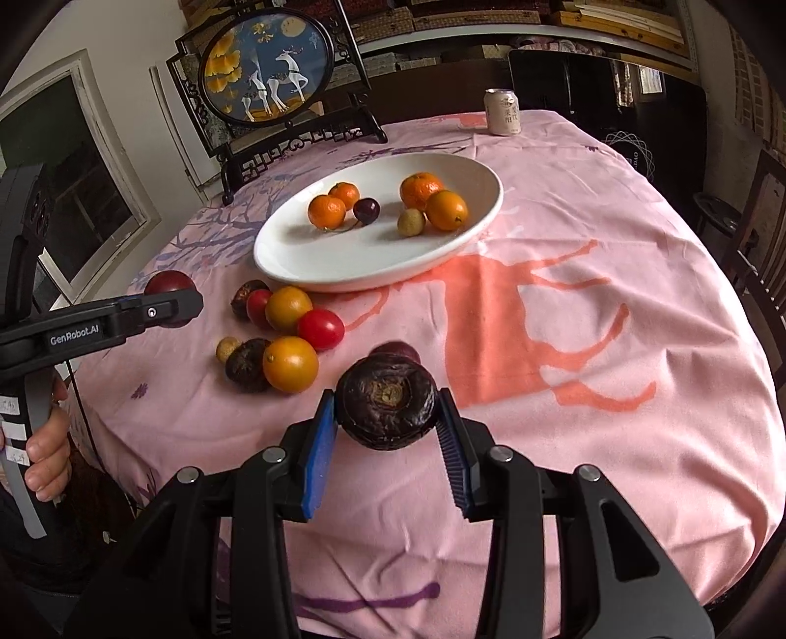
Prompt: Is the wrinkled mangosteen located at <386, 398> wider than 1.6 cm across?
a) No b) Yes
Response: b

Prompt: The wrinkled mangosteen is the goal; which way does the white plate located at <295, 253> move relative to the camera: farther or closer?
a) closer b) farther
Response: a

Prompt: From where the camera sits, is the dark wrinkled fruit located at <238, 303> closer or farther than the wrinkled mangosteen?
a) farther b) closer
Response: a

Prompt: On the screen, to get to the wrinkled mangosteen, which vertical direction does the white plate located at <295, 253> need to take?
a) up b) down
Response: b

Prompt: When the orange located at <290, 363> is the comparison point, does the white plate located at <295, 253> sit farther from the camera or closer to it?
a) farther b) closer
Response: a

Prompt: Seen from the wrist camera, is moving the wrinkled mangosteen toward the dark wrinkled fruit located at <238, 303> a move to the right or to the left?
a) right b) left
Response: b

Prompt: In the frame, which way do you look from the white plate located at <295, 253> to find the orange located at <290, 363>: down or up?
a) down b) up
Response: a

